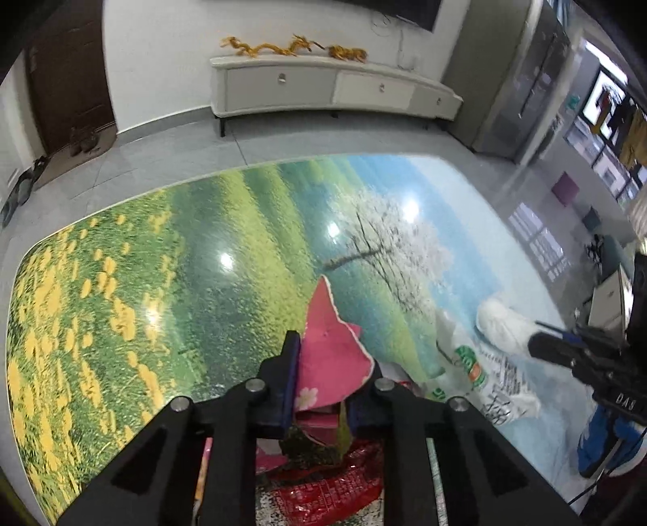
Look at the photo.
The surface at <478, 94> is how far from the landscape-printed table at <162, 243>? Reply in plain English. Answer: The real-world distance between the landscape-printed table at <162, 243> and the surface at <478, 94> is approximately 225.5 centimeters.
In terms of distance from the camera, does the pink wrapper at <331, 340> exceed the surface at <212, 124>? (yes/no) Answer: No
Estimate the distance that separates the surface at <423, 341> and the pink wrapper at <331, 340>. Reply in plain English. Answer: Between the surface at <423, 341> and the pink wrapper at <331, 340>, the distance is 8.5 centimeters.
Estimate the real-world distance between the surface at <358, 263> and the surface at <399, 400>. Reply in plain English. Answer: In the real scene, the surface at <358, 263> and the surface at <399, 400> are separated by 12.0 centimeters, point to point.
